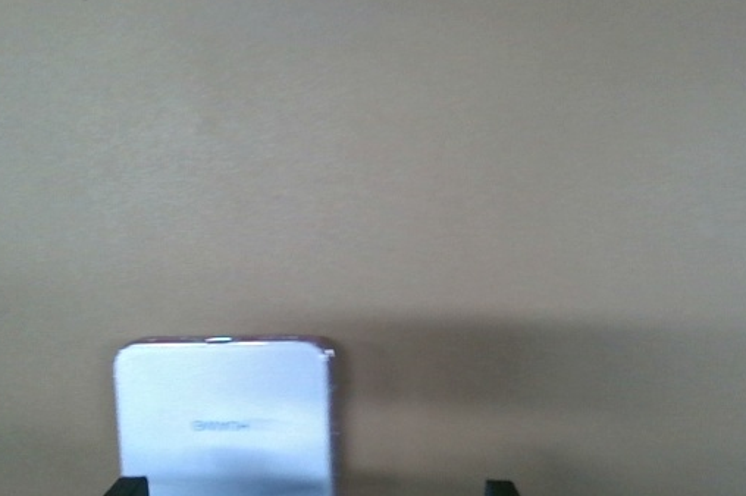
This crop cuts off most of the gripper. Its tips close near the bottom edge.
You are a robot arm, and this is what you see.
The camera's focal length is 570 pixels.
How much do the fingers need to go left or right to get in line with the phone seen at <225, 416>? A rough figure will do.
left 4 cm

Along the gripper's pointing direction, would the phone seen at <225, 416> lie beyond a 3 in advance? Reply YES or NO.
NO

